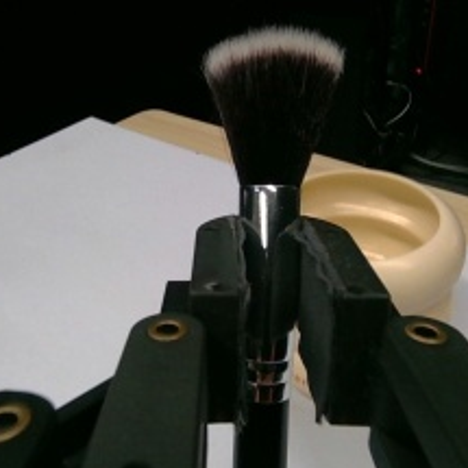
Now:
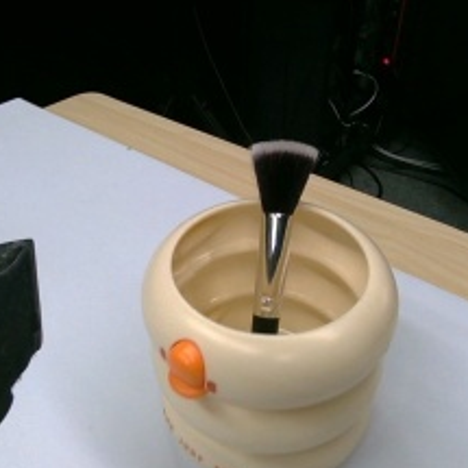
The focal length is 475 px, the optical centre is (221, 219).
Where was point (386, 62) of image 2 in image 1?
[418, 71]
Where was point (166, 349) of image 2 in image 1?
hidden
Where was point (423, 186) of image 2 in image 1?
[463, 190]
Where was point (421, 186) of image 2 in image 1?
[460, 190]
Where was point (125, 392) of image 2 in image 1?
hidden
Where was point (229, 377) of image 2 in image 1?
hidden
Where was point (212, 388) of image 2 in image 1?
hidden
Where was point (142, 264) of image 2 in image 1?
hidden
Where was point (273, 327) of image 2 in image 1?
hidden
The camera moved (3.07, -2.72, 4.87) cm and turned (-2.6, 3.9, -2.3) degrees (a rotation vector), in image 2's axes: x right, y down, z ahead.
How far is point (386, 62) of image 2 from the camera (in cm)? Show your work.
In image 1: (418, 71)
Lens distortion: small
With the camera's turn undone = (418, 71) rotated by (2.6, -3.9, 2.3) degrees = (390, 59)
Parallax in x = 390 - 386 = 4 px, too small to triangulate
Estimated depth ≈ 158.8 cm
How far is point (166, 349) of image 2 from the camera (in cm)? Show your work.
In image 1: hidden, so can't triangulate
Estimated depth ≈ 17.0 cm
